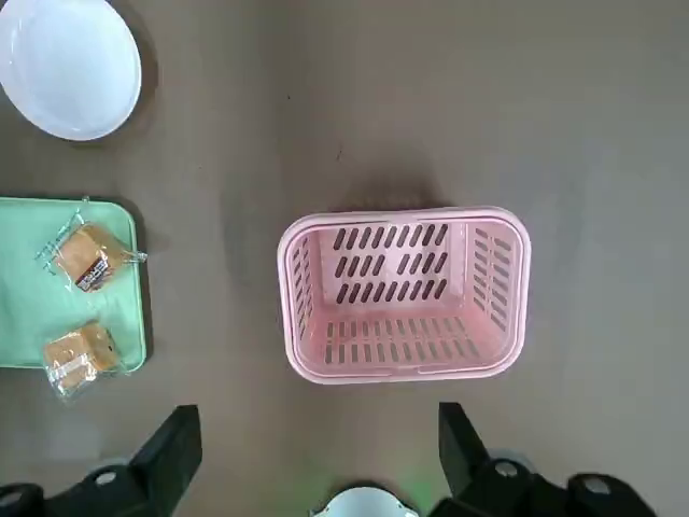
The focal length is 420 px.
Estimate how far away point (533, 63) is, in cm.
53.4
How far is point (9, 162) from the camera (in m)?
0.575
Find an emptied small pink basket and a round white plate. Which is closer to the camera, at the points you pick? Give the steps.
Emptied small pink basket: at (395, 295), depth ≈ 62.0 cm
Round white plate: at (70, 61), depth ≈ 53.8 cm
Compare the depths: 53.8 < 62.0
Closer: round white plate
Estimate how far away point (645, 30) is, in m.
0.522
